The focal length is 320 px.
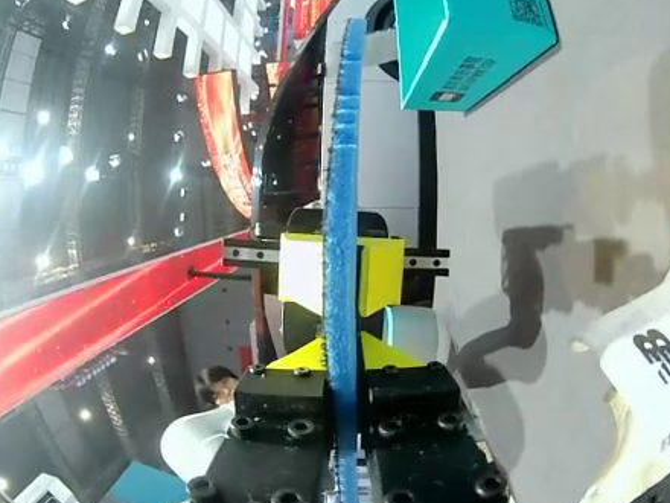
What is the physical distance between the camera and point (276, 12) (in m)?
5.735

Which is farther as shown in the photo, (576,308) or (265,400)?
(576,308)

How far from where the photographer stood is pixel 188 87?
223.58 inches

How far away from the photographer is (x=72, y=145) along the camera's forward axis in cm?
367.8

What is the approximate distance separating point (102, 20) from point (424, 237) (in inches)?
244.68

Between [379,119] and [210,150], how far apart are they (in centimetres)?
470.1

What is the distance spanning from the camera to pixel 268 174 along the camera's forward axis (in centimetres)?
265.5

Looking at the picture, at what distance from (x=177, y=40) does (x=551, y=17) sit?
23.979ft

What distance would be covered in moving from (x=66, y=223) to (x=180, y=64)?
393.9cm

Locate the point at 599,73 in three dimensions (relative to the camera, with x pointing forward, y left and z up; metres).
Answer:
(0.193, -0.252, 0.160)

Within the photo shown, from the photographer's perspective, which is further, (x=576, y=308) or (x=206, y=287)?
(x=206, y=287)

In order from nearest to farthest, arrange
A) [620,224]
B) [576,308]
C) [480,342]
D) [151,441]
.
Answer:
1. [620,224]
2. [576,308]
3. [480,342]
4. [151,441]

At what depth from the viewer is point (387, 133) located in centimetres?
241.5

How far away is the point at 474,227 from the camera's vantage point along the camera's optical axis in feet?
2.000

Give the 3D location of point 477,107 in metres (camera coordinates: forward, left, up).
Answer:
(0.536, -0.277, 0.274)

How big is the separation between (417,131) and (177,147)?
5248 millimetres

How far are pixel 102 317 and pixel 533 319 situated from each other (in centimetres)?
569.4

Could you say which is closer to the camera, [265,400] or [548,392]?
[265,400]

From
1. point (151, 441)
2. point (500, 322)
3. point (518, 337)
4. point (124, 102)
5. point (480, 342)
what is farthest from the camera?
point (151, 441)

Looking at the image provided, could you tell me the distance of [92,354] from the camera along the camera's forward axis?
3.941m

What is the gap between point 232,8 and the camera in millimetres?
5658

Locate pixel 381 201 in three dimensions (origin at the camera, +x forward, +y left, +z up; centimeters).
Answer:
(251.4, -36.8, 39.0)

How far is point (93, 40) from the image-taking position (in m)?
3.423
